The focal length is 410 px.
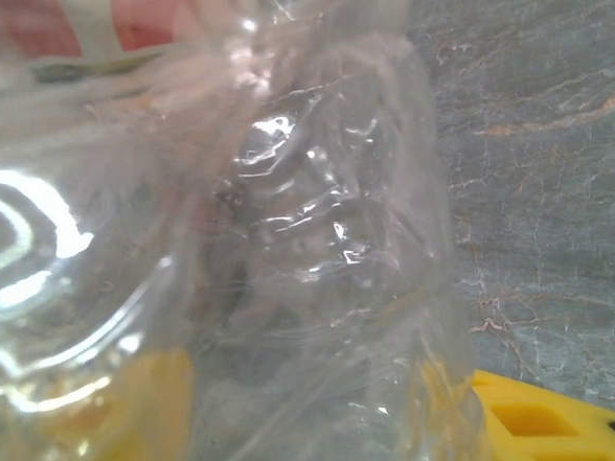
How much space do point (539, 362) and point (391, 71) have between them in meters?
0.34

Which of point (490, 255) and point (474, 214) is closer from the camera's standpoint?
point (490, 255)

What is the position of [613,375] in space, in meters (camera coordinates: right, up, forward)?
(0.165, -0.078, 0.220)

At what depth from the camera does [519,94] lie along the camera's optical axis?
13.36 inches

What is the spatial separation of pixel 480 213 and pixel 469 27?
0.22 m

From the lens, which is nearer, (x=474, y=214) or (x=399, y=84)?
(x=474, y=214)

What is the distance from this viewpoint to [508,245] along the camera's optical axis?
11.36 inches

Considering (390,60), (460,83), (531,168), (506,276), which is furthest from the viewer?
(390,60)

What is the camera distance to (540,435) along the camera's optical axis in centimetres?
6.1

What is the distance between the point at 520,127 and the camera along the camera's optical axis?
325mm

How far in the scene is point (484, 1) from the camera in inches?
16.46

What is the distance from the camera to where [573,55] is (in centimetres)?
32.2

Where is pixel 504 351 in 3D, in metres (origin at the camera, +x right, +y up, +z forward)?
(0.125, -0.077, 0.260)

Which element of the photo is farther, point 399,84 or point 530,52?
point 399,84

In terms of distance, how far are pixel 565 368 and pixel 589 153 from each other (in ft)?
0.49

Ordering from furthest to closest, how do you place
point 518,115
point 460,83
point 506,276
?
point 460,83
point 518,115
point 506,276

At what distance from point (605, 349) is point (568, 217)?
3.42 inches

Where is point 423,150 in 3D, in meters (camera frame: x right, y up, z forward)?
(0.109, 0.076, 0.382)

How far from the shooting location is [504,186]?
310 mm

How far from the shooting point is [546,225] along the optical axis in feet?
0.91

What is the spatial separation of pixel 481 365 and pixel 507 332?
0.03 metres

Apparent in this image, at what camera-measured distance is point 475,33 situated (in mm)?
405

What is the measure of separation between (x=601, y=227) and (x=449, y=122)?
0.16m
